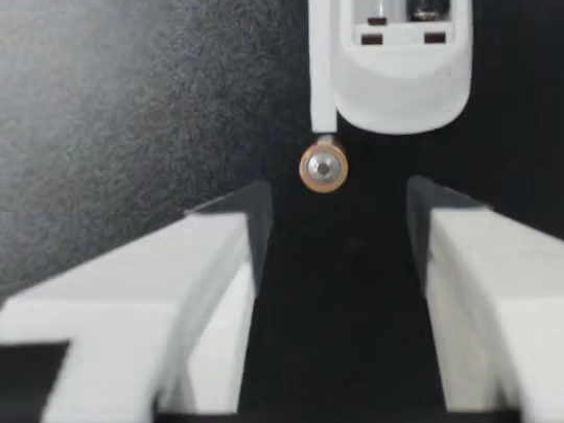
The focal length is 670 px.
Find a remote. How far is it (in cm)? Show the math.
Position in the image: (397, 79)
Endpoints: (310, 39), (472, 39)
Size in pixels = 472 - 310 = 162 px
Physical size ≈ 5.7 cm
Distance = focal length · physical size / size in pixels = 670 · 5.7 / 162 = 23.6 cm
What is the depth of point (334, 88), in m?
0.225
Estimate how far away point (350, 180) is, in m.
0.242
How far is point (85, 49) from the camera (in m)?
0.237
